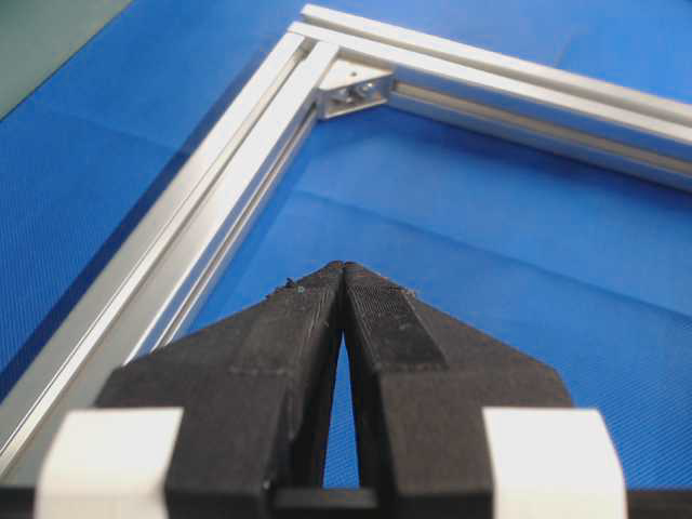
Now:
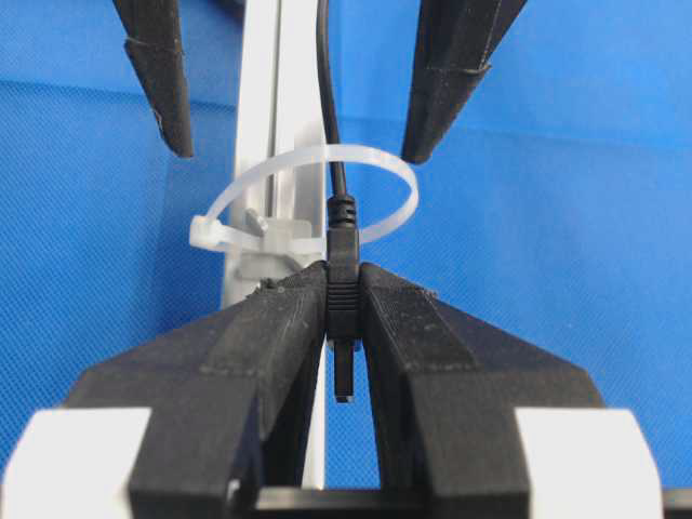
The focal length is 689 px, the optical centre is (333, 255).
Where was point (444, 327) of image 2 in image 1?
on the gripper
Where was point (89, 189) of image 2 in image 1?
[690, 401]
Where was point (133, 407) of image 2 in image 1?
on the gripper
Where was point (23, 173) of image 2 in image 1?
[631, 372]
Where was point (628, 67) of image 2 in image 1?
out of view
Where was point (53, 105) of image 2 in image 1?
[647, 315]
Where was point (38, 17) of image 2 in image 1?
[623, 232]
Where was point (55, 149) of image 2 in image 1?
[655, 356]
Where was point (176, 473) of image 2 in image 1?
on the gripper
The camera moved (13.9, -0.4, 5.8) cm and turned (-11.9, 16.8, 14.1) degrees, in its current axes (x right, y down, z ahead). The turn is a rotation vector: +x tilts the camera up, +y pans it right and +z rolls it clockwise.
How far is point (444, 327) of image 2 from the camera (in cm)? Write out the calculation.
Match in image 1: it moves with the camera, so can't triangulate
Depth by eye ~ 9.6 cm
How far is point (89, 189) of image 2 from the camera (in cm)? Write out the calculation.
Match in image 1: (690, 401)
Lens distortion: small
With the camera's turn undone = (690, 401) rotated by (11.9, -16.8, -14.1) degrees = (466, 191)
Shift in x = 466 - 89 = 377 px
Pixels from centre = 466 - 333 = 133 px
Depth = (focal length * move right - pixels from centre * move ahead) / shift = (689 * 13.9 - 133 * 5.8) / 377 = (9577.1 - 771.4) / 377 = 8805.7 / 377 = 23.4 cm
